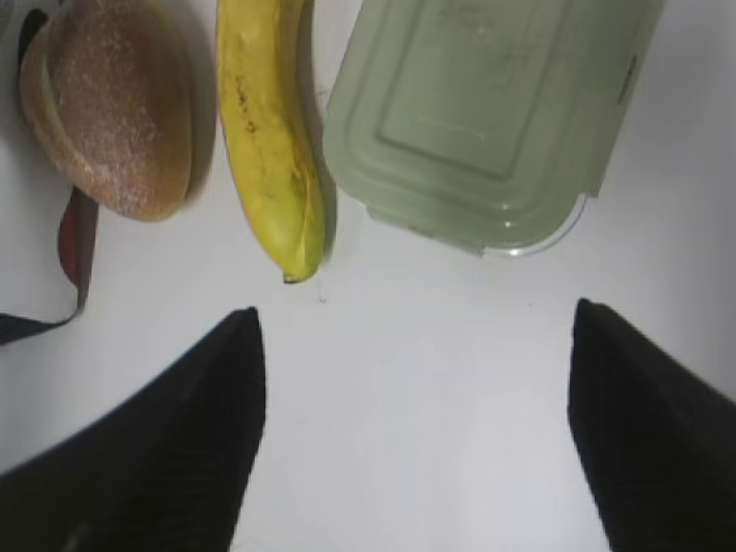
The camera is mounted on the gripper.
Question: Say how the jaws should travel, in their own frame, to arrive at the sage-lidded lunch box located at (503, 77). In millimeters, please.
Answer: 34 millimetres to the right / 24 millimetres up / 127 millimetres forward.

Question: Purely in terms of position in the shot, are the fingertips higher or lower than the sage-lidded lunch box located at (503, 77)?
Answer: Lower.

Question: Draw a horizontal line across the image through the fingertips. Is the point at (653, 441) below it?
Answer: Yes.

